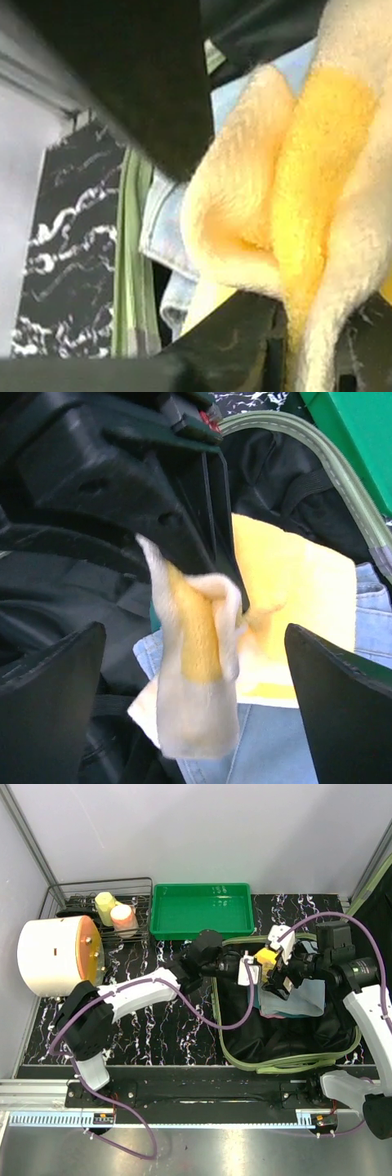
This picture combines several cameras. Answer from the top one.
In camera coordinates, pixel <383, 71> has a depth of 4.4 inches.
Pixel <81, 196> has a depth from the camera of 26.9 inches.
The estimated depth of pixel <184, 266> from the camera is 13.2 inches.
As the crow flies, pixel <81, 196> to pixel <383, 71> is 23.3 inches.
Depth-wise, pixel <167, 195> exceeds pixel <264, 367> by 11.2 inches.
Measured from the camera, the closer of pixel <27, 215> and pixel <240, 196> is pixel <240, 196>.
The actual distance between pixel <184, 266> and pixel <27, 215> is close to 17.2 inches.
